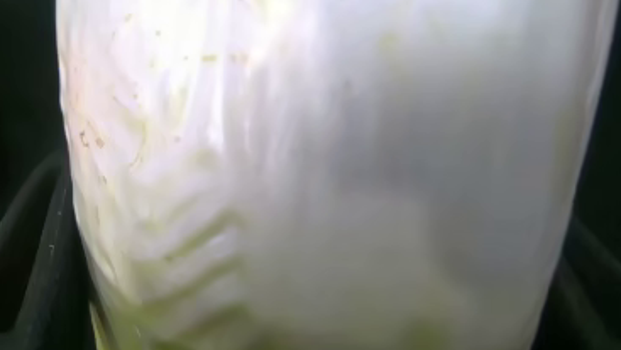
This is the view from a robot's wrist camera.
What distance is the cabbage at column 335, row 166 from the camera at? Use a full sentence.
Along the camera's viewing axis, the cabbage at column 335, row 166 is 2.6 inches out.
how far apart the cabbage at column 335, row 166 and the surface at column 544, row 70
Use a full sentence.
Taking depth into account, the cabbage at column 335, row 166 and the surface at column 544, row 70 are 1.1 inches apart.
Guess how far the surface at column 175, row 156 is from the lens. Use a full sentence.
The distance between the lens and the surface at column 175, row 156 is 2.7 inches.
